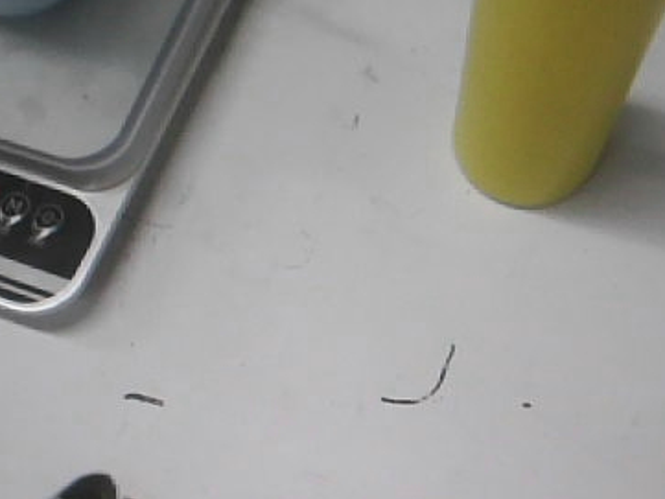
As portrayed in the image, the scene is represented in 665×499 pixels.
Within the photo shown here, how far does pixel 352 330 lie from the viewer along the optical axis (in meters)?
0.360

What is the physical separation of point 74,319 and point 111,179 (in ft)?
0.188

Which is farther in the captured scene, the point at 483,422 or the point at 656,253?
the point at 656,253

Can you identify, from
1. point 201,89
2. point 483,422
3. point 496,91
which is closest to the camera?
point 496,91

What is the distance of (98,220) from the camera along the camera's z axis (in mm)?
361

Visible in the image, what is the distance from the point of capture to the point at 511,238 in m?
0.374

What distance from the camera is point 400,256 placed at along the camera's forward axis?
1.221 ft

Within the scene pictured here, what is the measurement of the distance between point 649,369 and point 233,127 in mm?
202

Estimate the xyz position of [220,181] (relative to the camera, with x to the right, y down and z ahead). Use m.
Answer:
(-0.047, -0.029, 0.390)

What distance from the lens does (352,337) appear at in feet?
1.177

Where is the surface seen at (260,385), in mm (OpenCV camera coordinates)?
(-28, 53, 352)

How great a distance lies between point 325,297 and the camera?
14.42 inches

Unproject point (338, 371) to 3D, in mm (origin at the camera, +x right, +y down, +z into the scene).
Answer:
(2, 48, 353)

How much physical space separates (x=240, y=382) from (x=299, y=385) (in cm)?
2.3

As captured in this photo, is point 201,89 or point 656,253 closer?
point 656,253

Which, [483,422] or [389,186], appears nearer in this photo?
[483,422]

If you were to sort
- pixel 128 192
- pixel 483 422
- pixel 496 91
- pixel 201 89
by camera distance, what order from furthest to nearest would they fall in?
pixel 201 89 → pixel 128 192 → pixel 483 422 → pixel 496 91

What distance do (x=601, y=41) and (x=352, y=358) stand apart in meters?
0.152

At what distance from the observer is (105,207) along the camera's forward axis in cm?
36.3

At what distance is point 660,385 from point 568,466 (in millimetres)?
50

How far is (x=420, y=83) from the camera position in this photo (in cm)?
40.7

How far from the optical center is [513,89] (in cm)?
30.9

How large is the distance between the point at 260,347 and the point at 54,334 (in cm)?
8.1
